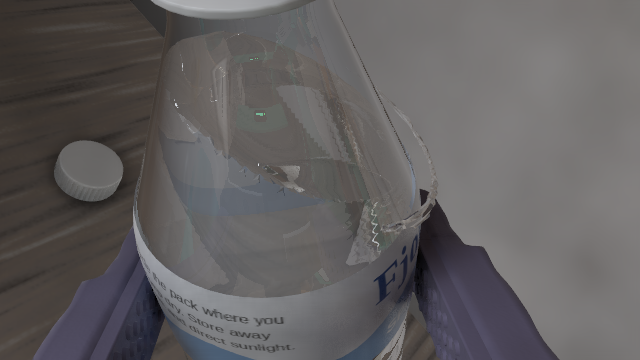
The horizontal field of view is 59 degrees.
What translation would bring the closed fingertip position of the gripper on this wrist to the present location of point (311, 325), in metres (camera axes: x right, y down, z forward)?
(0.008, 0.013, -0.062)

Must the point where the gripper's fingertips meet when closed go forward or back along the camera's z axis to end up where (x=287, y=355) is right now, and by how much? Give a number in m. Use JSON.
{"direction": "back", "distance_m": 0.056}

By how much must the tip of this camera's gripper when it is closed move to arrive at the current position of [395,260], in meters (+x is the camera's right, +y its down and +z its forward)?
(0.024, 0.002, -0.058)

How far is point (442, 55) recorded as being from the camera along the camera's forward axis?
403 millimetres

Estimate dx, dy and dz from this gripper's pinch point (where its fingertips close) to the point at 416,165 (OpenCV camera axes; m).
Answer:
(0.084, -0.025, 0.273)

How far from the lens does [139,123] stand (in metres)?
0.345

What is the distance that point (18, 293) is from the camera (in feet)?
0.803

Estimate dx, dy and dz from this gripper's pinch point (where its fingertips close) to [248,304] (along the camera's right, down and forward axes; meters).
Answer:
(-0.003, 0.009, -0.066)

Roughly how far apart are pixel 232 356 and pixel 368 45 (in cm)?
35.4

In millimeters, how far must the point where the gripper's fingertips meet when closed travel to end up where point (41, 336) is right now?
139

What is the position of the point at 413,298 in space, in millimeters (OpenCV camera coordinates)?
(78, 99, 478)

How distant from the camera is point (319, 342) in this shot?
0.362 ft

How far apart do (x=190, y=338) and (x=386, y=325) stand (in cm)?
4.1

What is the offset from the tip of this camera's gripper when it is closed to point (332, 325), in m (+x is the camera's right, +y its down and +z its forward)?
(0.012, 0.014, -0.060)

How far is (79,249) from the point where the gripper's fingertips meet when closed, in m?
0.150

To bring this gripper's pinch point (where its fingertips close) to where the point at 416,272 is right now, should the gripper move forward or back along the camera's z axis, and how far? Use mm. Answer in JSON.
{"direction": "back", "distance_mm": 32}

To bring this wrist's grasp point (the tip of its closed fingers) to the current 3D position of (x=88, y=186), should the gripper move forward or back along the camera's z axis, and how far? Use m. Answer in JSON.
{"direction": "forward", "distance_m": 0.116}

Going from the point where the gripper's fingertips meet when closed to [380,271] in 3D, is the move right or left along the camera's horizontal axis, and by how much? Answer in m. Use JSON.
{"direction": "right", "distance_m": 0.021}

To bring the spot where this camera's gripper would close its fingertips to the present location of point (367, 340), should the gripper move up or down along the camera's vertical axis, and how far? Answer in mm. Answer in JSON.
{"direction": "down", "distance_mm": 20}

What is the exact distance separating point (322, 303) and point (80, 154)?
0.229 metres
